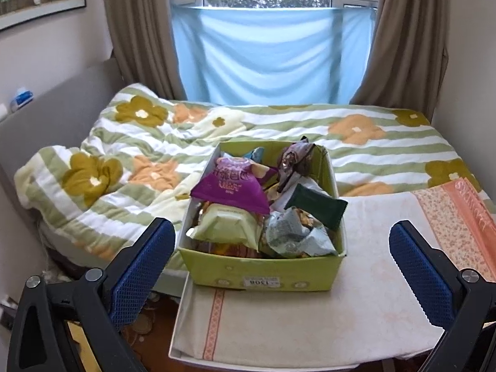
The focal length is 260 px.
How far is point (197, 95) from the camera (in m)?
1.396
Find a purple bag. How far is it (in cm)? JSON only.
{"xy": [234, 186], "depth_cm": 35.9}
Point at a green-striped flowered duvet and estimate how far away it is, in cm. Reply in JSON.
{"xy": [366, 139], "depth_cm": 105.0}
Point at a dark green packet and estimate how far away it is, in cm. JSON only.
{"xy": [317, 208], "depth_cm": 35.8}
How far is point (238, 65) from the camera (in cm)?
132.5
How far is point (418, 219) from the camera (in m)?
0.475
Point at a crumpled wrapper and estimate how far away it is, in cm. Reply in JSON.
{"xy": [295, 234], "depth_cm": 30.7}
